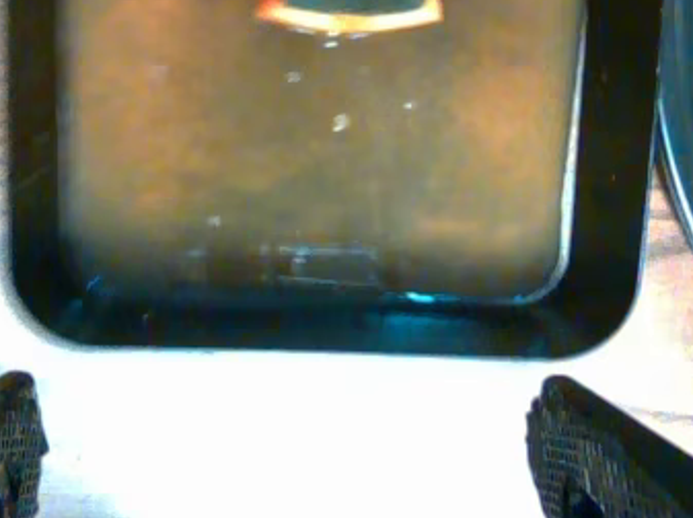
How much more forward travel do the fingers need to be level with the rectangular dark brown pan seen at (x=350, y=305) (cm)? 12.0
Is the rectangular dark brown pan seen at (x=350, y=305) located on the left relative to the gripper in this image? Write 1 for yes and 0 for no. 0
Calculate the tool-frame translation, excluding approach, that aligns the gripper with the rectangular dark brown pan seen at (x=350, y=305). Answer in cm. right 2.4, down 7.3
